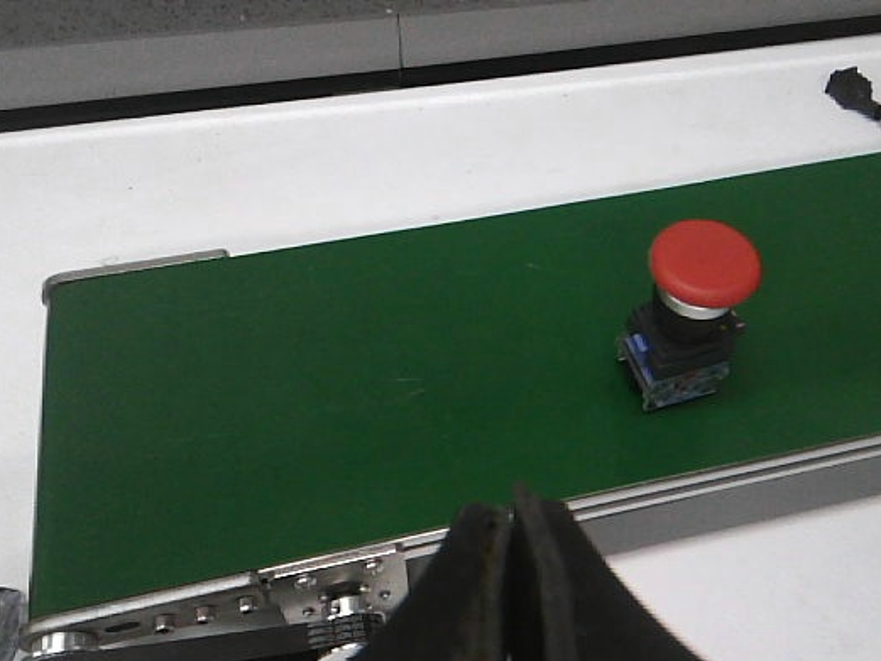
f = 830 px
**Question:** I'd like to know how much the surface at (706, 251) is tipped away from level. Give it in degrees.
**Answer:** around 2 degrees

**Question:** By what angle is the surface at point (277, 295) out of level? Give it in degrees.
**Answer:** around 0 degrees

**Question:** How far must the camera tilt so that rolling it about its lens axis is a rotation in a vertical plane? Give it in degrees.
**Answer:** around 55 degrees

